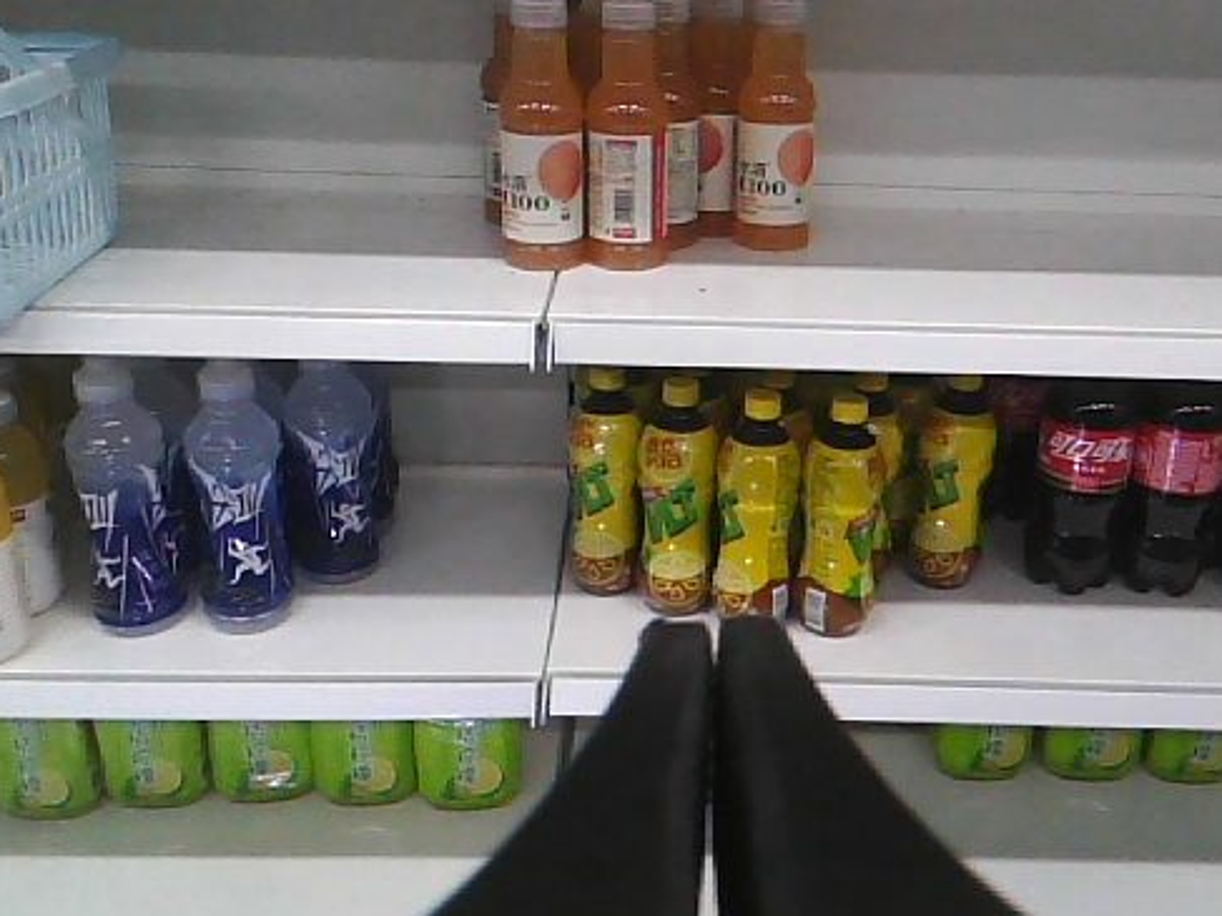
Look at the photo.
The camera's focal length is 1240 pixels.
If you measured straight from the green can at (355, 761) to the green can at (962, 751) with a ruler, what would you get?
The distance separating the green can at (355, 761) and the green can at (962, 751) is roughly 58.7 centimeters.
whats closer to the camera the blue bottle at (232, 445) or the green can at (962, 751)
For the blue bottle at (232, 445) versus the green can at (962, 751), closer to the camera is the blue bottle.
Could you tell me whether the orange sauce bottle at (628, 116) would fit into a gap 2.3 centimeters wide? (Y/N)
N.
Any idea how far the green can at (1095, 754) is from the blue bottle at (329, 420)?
The estimated distance from the blue bottle at (329, 420) to the green can at (1095, 754) is 79.5 centimeters.
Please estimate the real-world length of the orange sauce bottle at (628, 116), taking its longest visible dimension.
In real life, the orange sauce bottle at (628, 116) is about 19.7 centimeters long.
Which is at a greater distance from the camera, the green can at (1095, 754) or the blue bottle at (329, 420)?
Of the green can at (1095, 754) and the blue bottle at (329, 420), the one farther from the camera is the green can.
